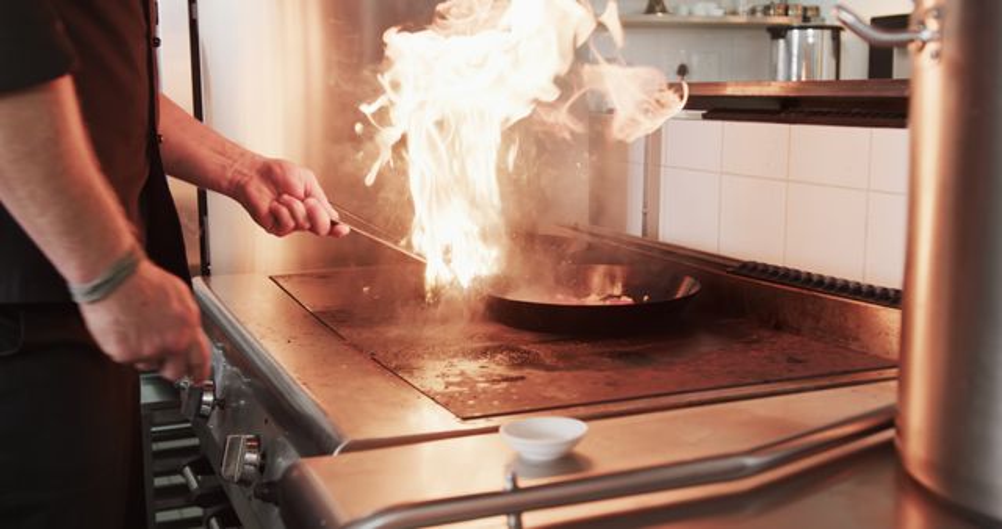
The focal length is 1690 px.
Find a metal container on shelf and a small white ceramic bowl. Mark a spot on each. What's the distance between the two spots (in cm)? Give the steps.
Metal container on shelf: pixel (805, 52), depth ≈ 464.8 cm
Small white ceramic bowl: pixel (544, 437), depth ≈ 167.9 cm
Gap in the image plane ≈ 109.9 cm
Depth gap = 464.8 - 167.9 = 296.9 cm
Straight-line distance = √(gap in the image plane² + depth gap²) = √(109.9² + 296.9²) = 316.6 cm
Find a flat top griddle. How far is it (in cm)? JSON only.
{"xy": [545, 360], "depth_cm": 208.6}
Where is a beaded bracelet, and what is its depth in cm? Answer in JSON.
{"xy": [107, 279], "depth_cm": 169.1}
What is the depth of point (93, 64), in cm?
188.6
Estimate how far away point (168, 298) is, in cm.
170.8
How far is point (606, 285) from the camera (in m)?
2.460
